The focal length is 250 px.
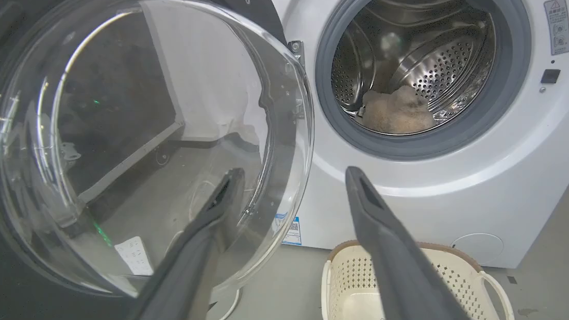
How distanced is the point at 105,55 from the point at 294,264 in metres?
0.64

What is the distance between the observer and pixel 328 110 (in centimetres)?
48.6

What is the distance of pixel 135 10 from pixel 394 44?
0.73m

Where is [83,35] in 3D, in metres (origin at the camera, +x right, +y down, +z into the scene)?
(-0.135, -0.084, 0.170)

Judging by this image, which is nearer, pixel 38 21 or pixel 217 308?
pixel 38 21

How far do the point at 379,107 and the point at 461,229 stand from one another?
36.2cm

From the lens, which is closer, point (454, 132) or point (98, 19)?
point (98, 19)

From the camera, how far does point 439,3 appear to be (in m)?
0.61

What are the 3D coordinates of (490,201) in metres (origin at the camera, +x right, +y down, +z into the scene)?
(0.418, 0.085, 0.479)

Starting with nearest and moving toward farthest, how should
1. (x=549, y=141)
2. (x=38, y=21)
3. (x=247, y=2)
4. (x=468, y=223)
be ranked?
(x=38, y=21) < (x=247, y=2) < (x=549, y=141) < (x=468, y=223)

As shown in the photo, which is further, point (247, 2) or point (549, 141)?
point (549, 141)

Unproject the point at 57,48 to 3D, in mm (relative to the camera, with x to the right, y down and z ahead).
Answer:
(-145, -72, 162)

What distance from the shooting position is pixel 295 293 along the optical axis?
618mm

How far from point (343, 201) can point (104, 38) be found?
50.9cm

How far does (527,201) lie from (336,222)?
1.292 ft

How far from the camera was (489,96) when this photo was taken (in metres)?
0.42

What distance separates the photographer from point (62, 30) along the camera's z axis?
16.3 cm

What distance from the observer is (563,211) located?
700mm

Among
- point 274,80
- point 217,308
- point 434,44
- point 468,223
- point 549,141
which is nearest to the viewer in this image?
point 274,80

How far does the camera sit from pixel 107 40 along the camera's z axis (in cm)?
18.2

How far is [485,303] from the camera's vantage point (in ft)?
1.37

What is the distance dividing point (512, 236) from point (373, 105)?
17.86 inches

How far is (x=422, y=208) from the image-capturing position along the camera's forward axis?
53.1cm
